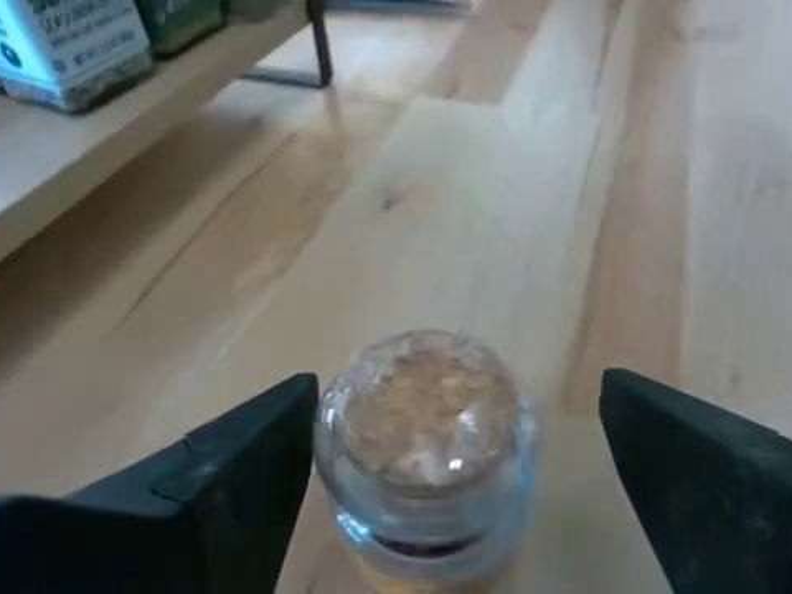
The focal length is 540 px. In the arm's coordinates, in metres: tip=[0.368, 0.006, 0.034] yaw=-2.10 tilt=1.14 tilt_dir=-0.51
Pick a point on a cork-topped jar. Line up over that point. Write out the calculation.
Cork-topped jar: at (426, 431)
Spot straight below the gripper: (455, 395)
Gap right in the picture ≈ -0.007 m
Gap up in the picture ≈ -0.017 m
Picture right, in the arm's axes = (cos(yaw), sin(yaw)) = (cos(-2.10), sin(-2.10)) = (-0.505, -0.863)
Picture up, in the arm's axes = (-sin(yaw), cos(yaw)) = (0.863, -0.505)
Move = gap right × picture right + gap up × picture up = -0.007 × (-0.505, -0.863) + (-0.017) × (0.863, -0.505) = (-0.011, 0.015) m
New position = tip + move = (0.368, 0.006) + (-0.011, 0.015) = (0.357, 0.021) m
Distance to move = √((-0.011)² + 0.015²) = 0.019 m
Lined up already (within 0.02 m)? 0.019 < 0.02, so yes
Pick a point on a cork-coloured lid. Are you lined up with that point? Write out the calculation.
Cork-coloured lid: at (423, 395)
Spot straight below the gripper: (455, 395)
Gap right in the picture ≈ -0.007 m
Gap up in the picture ≈ -0.010 m
Picture right, in the arm's axes = (cos(yaw), sin(yaw)) = (cos(-2.10), sin(-2.10)) = (-0.505, -0.863)
Picture up, in the arm's axes = (-sin(yaw), cos(yaw)) = (0.863, -0.505)
Move = gap right × picture right + gap up × picture up = -0.007 × (-0.505, -0.863) + (-0.010) × (0.863, -0.505) = (-0.005, 0.011) m
New position = tip + move = (0.368, 0.006) + (-0.005, 0.011) = (0.363, 0.017) m
Distance to move = √((-0.005)² + 0.011²) = 0.012 m
Lined up (within 0.02 m)? 0.012 < 0.02, so yes
